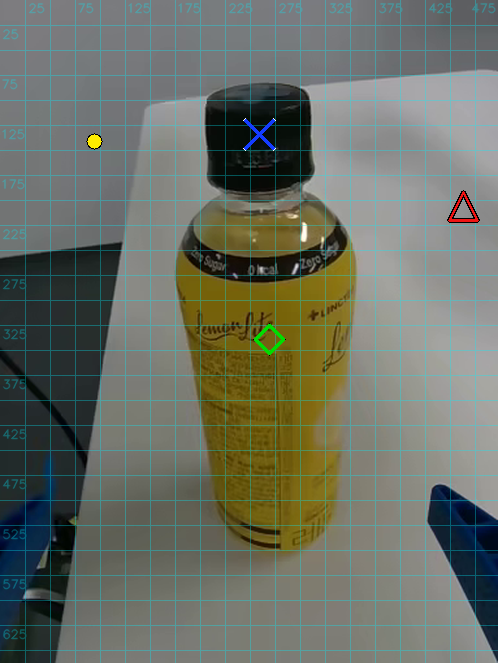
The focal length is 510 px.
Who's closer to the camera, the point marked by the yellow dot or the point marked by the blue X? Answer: the point marked by the blue X
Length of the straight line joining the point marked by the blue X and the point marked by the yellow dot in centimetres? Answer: ~168.4 cm
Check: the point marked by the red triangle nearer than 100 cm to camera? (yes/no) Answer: yes
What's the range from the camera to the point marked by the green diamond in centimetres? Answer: ~16.0 cm
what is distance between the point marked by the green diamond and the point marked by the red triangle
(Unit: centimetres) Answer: ~43.9 cm
